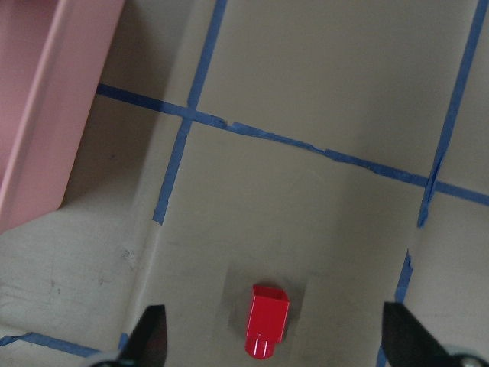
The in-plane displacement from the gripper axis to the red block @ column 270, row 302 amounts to 0.8 centimetres right and 5.6 centimetres down.
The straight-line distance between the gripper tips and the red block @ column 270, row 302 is 14.2 centimetres.
